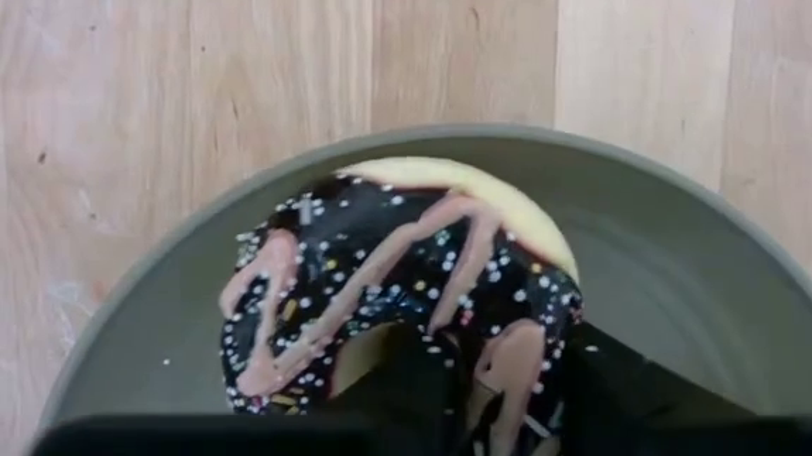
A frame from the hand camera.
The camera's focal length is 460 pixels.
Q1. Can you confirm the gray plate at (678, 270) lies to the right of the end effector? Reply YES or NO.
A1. YES

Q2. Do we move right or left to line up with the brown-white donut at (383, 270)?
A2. left

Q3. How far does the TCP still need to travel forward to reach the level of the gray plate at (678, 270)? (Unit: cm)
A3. roughly 2.1 cm

